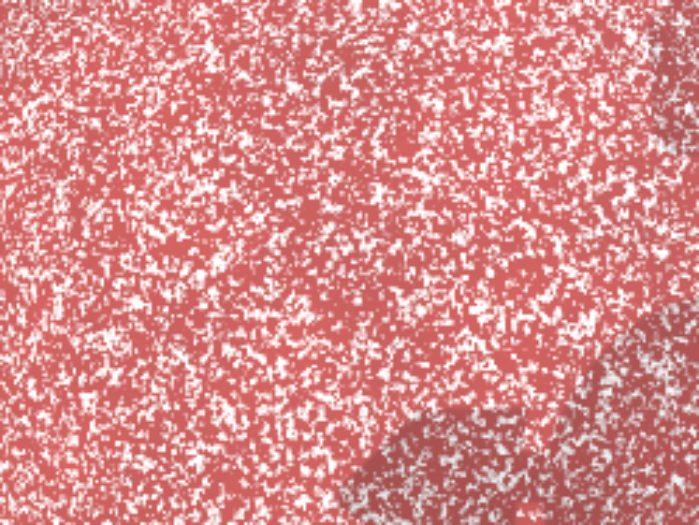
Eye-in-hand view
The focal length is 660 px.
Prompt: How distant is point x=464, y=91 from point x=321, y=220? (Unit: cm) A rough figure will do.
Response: 6 cm.

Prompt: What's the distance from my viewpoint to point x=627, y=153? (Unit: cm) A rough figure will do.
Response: 18 cm.

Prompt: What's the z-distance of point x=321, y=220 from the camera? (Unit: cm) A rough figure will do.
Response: 19 cm.

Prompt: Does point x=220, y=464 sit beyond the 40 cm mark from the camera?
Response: No.

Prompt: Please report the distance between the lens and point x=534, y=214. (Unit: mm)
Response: 182 mm.

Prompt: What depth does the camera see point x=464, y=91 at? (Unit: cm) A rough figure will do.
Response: 19 cm.

